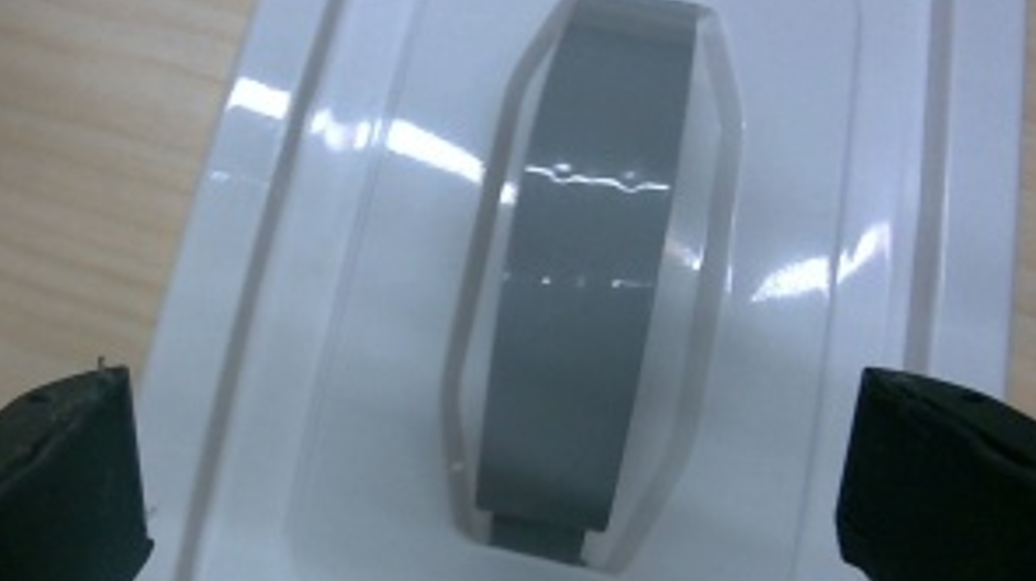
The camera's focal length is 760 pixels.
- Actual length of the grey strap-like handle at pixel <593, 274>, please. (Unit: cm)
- 10.6 centimeters.
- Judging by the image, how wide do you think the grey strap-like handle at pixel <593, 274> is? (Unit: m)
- 0.025 meters.
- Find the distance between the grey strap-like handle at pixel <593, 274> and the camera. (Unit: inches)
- 4.8 inches.
